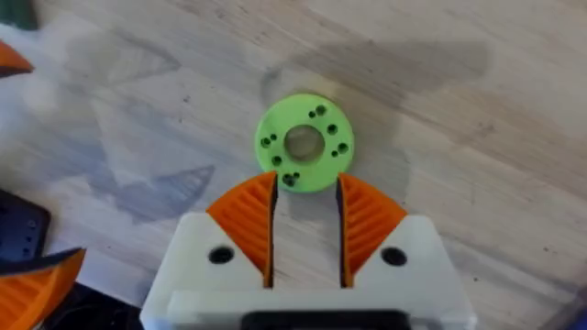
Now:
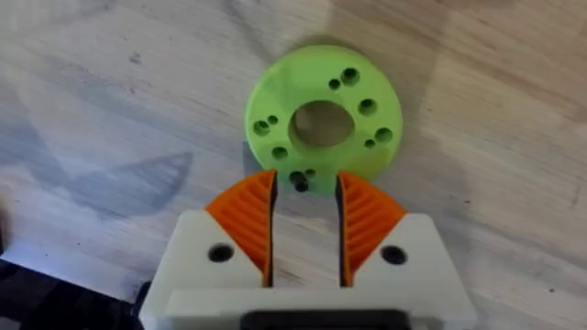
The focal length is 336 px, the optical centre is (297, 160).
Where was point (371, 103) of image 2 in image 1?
[334, 127]
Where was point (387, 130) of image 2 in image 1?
[345, 145]
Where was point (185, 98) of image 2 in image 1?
[215, 126]
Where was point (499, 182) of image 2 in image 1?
[422, 187]
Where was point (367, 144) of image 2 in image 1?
[333, 154]
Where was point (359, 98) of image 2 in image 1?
[326, 123]
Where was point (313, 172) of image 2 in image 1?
[298, 175]
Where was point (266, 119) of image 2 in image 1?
[269, 137]
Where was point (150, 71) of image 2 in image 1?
[195, 108]
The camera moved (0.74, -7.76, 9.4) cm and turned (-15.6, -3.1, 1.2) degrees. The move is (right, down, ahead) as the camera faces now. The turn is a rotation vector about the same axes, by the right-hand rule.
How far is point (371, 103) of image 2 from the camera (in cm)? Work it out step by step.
Same point in image 1: (334, 127)
Lens distortion: small
With the camera's turn undone = (334, 127) rotated by (15.6, 3.1, -1.2) degrees = (354, 28)
Disparity in y = 28 - 103 = -75 px
Pixels from centre = 28 - 160 = -132 px
Depth = (focal length * move down - pixels from centre * move ahead) / disparity = (336 * (-7.76) - (-132) * 9.4) / (-75) = (-2607.36 - (-1240.8)) / (-75) = -1366.56 / (-75) = 18.2 cm
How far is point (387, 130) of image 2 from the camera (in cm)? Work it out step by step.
Same point in image 1: (345, 145)
Lens distortion: small
With the camera's turn undone = (345, 145) rotated by (15.6, 3.1, -1.2) degrees = (365, 48)
Disparity in y = 48 - 130 = -82 px
Pixels from centre = 48 - 160 = -112 px
Depth = (focal length * move down - pixels from centre * move ahead) / disparity = (336 * (-7.76) - (-112) * 9.4) / (-82) = (-2607.36 - (-1052.8)) / (-82) = -1554.56 / (-82) = 19.0 cm
